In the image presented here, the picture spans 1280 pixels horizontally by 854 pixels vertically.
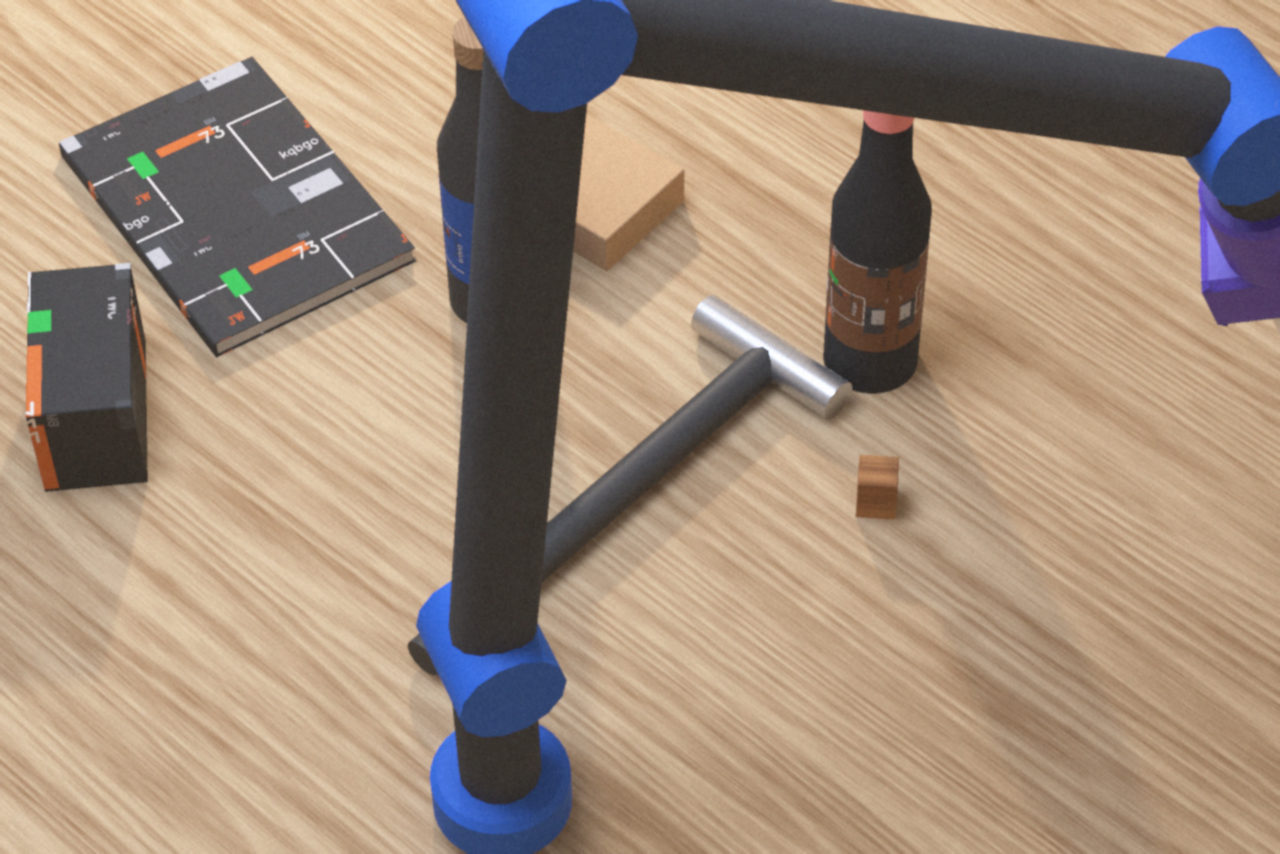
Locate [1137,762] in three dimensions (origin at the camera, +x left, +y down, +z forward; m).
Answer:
(-0.282, 0.190, 1.727)

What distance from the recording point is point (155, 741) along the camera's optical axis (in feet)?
5.714

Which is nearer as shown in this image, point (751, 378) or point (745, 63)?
point (745, 63)

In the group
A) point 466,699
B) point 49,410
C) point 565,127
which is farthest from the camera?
point 49,410

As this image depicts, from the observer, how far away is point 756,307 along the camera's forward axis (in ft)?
6.399

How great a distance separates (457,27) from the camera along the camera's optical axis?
1.783 meters

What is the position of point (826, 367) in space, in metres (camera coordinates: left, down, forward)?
(-0.116, -0.037, 1.891)

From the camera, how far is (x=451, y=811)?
5.481ft

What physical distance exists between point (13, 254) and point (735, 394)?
489mm

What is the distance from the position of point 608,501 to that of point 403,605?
0.450 feet

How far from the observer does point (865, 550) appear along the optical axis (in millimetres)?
1825

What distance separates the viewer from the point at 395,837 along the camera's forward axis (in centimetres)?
169.9

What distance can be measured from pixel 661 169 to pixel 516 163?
68.4 centimetres

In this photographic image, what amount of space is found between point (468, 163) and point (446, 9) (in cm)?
33.2

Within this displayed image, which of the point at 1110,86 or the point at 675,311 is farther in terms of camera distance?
the point at 675,311

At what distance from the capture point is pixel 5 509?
1.850 metres

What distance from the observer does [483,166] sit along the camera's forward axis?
4.346ft
